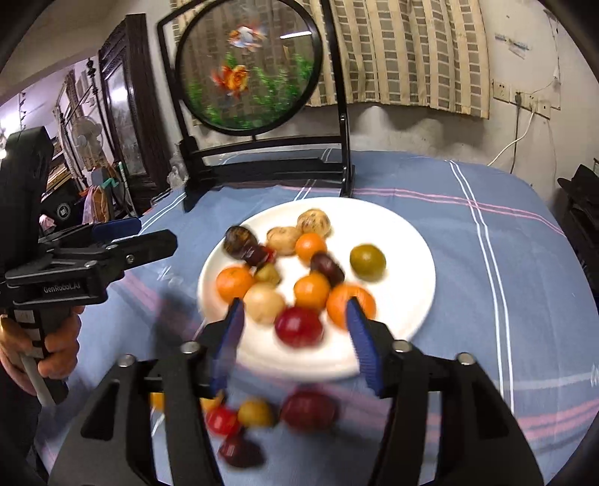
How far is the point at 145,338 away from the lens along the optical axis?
0.712 ft

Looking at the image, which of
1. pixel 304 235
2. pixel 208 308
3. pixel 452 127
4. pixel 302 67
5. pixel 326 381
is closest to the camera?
pixel 326 381

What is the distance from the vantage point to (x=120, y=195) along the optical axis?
1.530 metres

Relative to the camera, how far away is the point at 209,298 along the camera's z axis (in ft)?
0.734

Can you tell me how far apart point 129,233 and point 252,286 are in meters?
0.141

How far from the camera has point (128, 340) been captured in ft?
0.703

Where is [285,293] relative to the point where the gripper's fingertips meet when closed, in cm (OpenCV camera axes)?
(-1.3, 1.7, 11.8)

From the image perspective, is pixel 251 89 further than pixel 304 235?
Yes

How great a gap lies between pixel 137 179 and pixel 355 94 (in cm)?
155.5

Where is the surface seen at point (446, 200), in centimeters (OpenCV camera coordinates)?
(24.3, -7.1, 31.2)

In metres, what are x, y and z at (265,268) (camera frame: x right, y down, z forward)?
(-0.034, 0.026, 0.243)

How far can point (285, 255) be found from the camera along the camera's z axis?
0.947ft

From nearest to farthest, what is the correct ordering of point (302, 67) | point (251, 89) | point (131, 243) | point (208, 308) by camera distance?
point (131, 243) < point (208, 308) < point (302, 67) < point (251, 89)

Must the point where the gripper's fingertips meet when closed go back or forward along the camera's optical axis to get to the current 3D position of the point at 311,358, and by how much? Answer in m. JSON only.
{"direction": "forward", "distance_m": 0.050}

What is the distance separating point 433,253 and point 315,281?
0.513 feet

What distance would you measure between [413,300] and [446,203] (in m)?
0.214

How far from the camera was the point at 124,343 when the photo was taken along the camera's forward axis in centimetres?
20.9

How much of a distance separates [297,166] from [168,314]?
32.6 cm

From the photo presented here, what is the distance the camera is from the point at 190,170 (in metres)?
0.462

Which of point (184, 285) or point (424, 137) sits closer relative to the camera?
point (184, 285)

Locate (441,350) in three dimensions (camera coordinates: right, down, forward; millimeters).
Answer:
(129, 95, 160)

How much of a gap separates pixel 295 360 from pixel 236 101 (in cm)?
41.6

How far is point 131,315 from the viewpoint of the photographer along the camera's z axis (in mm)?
245

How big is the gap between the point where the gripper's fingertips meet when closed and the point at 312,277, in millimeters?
84

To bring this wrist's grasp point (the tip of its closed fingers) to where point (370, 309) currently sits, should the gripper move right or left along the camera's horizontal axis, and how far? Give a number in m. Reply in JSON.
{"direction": "right", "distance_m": 0.061}

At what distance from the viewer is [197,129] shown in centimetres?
118.6
